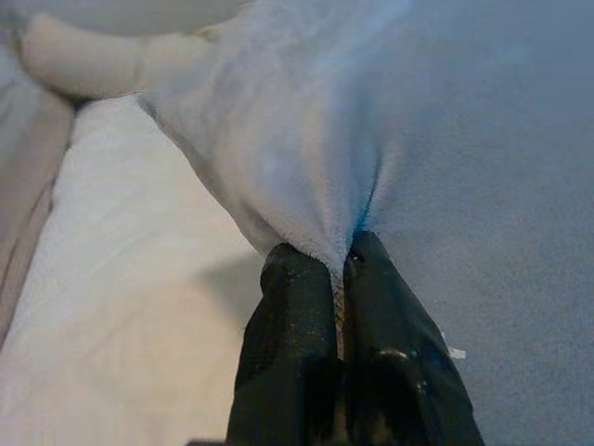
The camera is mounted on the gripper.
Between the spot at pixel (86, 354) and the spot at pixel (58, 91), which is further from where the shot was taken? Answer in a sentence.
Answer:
Between the spot at pixel (58, 91) and the spot at pixel (86, 354), the greater distance from the camera belongs to the spot at pixel (58, 91).
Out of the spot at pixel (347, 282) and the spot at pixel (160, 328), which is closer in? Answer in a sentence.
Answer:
Of the spot at pixel (347, 282) and the spot at pixel (160, 328), the camera is closer to the spot at pixel (347, 282).
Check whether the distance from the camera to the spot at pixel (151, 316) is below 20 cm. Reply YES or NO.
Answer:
NO
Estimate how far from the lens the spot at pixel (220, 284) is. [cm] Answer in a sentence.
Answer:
The z-distance from the camera to the spot at pixel (220, 284) is 38.0 cm.
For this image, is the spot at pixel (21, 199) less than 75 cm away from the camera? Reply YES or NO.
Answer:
YES
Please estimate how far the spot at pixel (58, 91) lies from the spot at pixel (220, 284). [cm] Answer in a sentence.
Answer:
The estimated distance from the spot at pixel (220, 284) to the spot at pixel (58, 91) is 82.3 cm.
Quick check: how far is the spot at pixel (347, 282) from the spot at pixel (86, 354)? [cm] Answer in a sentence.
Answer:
Between the spot at pixel (347, 282) and the spot at pixel (86, 354), the distance is 34.7 cm.
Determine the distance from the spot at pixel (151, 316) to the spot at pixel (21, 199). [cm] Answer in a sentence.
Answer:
distance from the spot at pixel (151, 316) to the spot at pixel (21, 199) is roughly 34.6 cm
